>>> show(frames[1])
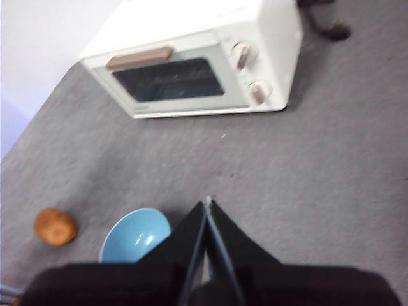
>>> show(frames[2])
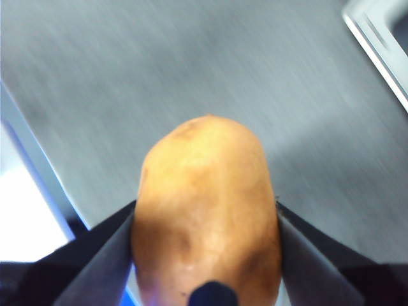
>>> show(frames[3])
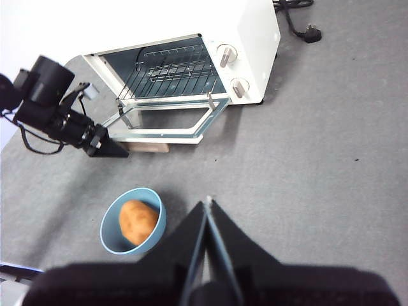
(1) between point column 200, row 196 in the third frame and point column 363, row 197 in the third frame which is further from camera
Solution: point column 200, row 196 in the third frame
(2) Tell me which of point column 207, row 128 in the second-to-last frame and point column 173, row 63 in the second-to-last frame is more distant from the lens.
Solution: point column 173, row 63 in the second-to-last frame
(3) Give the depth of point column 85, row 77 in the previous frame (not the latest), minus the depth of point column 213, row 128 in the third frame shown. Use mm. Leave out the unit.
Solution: -246
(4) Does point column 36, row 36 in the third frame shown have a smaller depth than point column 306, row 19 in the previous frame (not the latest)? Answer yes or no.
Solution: no
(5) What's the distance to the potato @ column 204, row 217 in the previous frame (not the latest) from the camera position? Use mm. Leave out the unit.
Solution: 90
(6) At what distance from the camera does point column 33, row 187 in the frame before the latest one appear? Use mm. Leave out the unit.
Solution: 353
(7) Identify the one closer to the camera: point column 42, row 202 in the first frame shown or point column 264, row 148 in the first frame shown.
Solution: point column 264, row 148 in the first frame shown
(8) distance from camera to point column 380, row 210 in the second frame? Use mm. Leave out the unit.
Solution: 349
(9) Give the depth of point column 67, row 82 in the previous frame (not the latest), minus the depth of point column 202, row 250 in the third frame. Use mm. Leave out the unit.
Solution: 266
